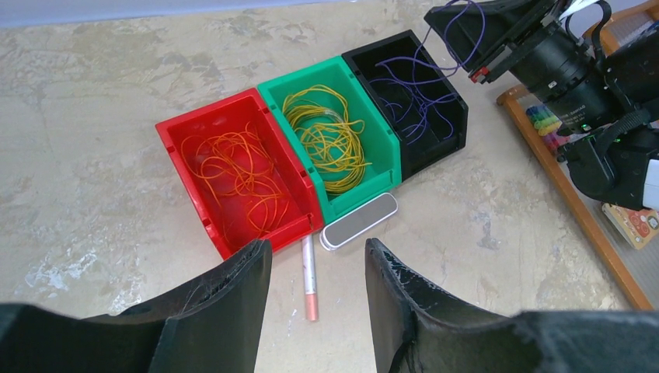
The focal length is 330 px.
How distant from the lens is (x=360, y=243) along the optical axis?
17.37 inches

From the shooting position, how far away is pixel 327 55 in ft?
1.73

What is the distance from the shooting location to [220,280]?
9.3 cm

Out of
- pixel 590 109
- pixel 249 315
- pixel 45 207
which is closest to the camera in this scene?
pixel 249 315

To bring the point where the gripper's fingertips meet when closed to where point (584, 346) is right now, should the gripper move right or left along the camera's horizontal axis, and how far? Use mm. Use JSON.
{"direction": "right", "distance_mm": 31}

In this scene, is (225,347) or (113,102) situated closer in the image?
(225,347)

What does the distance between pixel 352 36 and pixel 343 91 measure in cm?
16.5

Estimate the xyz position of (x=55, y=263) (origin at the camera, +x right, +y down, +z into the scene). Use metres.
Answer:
(-0.308, 0.082, 0.365)

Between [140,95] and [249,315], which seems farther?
[140,95]

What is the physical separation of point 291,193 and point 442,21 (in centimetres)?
26.5

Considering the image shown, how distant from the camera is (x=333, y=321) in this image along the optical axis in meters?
0.40

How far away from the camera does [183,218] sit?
16.02 inches

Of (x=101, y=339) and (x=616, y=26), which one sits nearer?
(x=101, y=339)

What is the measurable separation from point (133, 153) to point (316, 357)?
338 millimetres

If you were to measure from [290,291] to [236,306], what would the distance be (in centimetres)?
32.5

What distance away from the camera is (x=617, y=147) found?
0.30 m

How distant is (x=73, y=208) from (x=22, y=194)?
0.186 ft

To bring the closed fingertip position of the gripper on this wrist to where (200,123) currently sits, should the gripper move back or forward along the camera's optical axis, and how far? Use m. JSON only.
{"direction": "forward", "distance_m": 0.230}

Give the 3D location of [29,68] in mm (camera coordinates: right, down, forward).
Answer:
(-396, -157, 429)

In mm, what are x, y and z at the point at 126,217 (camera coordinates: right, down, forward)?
(-248, 33, 395)

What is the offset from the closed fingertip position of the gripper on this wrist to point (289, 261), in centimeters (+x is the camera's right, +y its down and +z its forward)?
(-4.8, 6.4, 26.8)

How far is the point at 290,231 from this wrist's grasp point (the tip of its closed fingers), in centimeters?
24.3

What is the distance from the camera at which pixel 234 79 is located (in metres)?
0.48

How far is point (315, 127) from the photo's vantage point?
47.2cm

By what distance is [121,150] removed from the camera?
41.8 cm

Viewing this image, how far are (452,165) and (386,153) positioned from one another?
0.14 meters

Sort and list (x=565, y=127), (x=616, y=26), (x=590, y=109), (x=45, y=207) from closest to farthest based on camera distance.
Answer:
1. (x=590, y=109)
2. (x=565, y=127)
3. (x=45, y=207)
4. (x=616, y=26)
